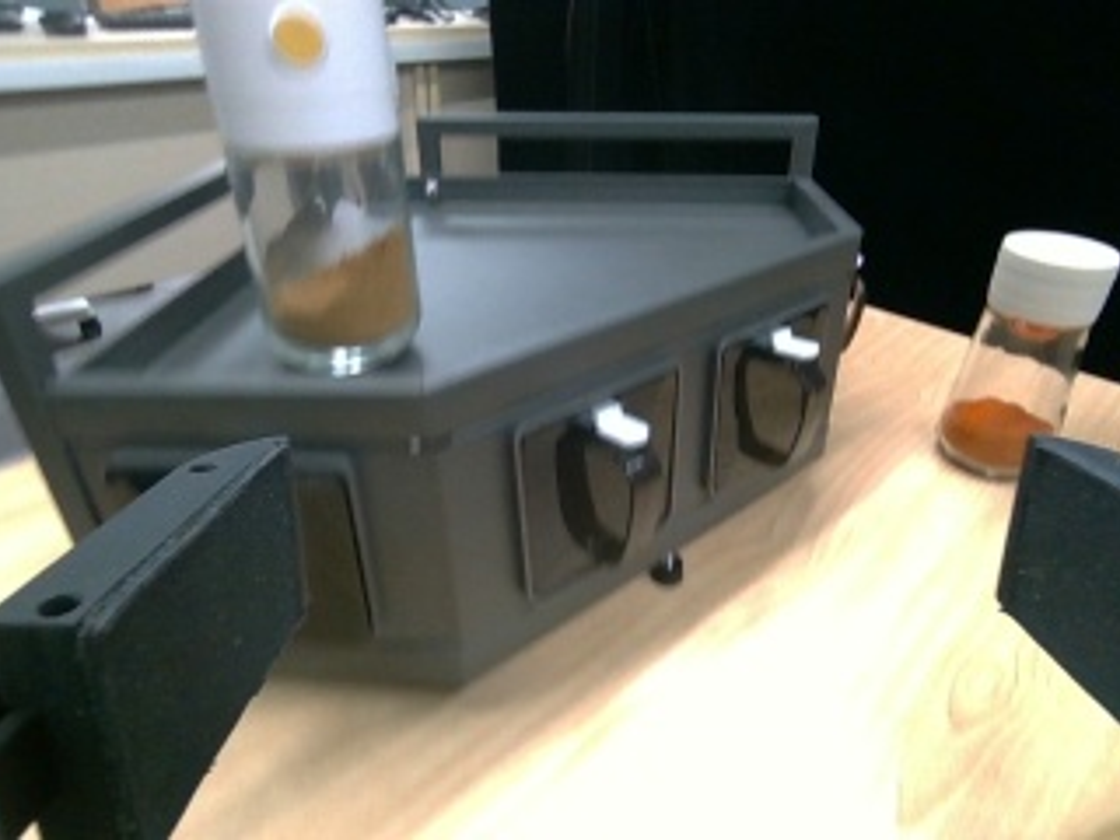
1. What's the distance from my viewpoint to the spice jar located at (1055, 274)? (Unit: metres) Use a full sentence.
Relative to the camera, the spice jar located at (1055, 274) sits at a depth of 0.357 metres.
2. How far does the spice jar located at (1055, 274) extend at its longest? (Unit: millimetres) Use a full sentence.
End to end, the spice jar located at (1055, 274) spans about 129 millimetres.
